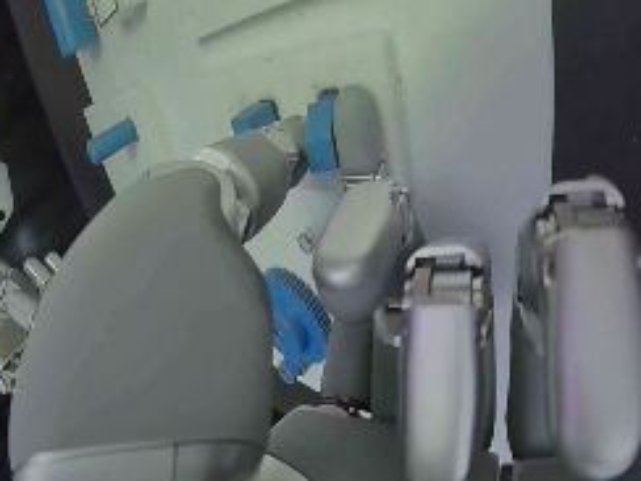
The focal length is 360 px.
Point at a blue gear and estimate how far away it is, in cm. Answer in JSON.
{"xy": [303, 324], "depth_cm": 21.3}
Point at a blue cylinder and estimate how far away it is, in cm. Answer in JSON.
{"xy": [119, 137], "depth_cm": 23.7}
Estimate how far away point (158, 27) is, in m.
0.20
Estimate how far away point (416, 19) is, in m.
0.11
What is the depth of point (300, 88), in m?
0.14
